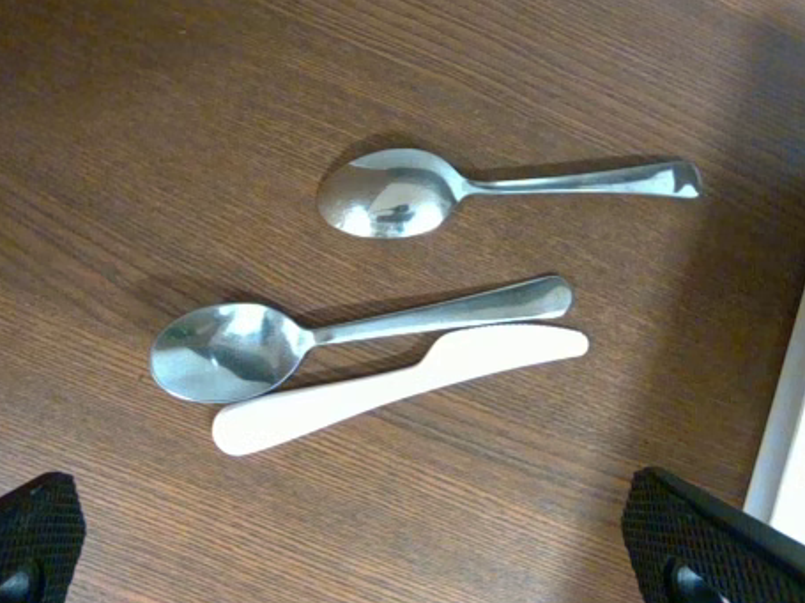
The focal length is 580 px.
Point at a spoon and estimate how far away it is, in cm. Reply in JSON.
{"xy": [393, 193], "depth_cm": 26.5}
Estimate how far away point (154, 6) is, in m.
0.27
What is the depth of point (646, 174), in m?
0.28
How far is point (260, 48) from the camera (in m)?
0.27
